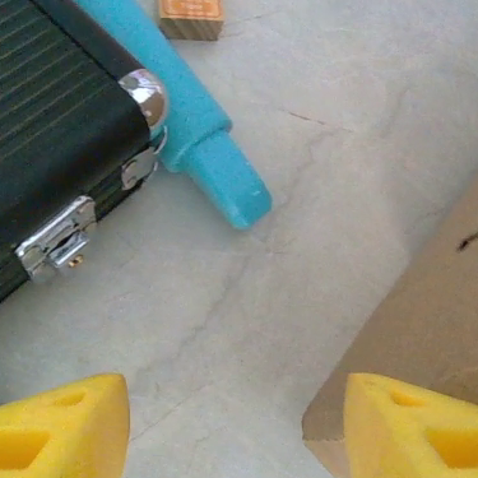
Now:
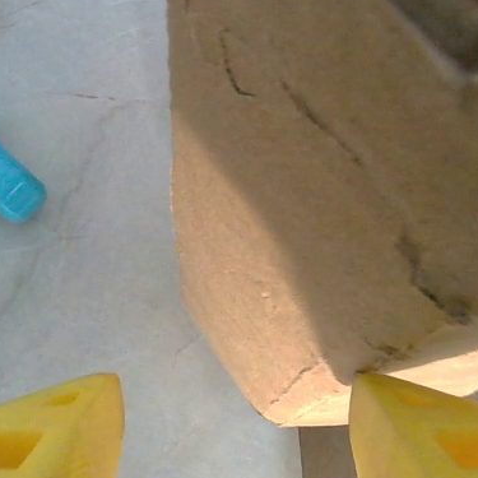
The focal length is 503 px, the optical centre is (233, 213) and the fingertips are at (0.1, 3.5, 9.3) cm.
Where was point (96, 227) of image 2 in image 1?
[300, 246]
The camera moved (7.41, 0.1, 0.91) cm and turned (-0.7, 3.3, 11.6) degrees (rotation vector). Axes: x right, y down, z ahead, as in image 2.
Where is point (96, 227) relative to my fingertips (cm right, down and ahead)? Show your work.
Same point in image 1: (300, 246)
Lens distortion: small
Without the rotation = (300, 246) rotated by (0.7, -3.3, -11.6) degrees = (275, 229)
Parallax in x = 275 - 96 = 179 px
Pixels from centre = 275 - 233 = 42 px
Depth = (focal length · move right - pixels from centre · move ahead) / parallax = (503 · 7.41 - 42 · 0.91) / 179 = (3727.23 - 38.22) / 179 = 3689.01 / 179 = 20.6 cm
Right of the camera = (x - centre x) · depth / focal length = (96 - 233) · 20.6 / 503 = -5.6 cm
Down from the camera = (y - centre y) · depth / focal length = (227 - 213) · 20.6 / 503 = 0.6 cm
Offset = (right, down, depth) - fingertips = (-5.6, 0.6, 20.6) - (0.1, 3.5, 9.3) = (-5.7, -2.9, 11.3) cm
Between the fingers? no
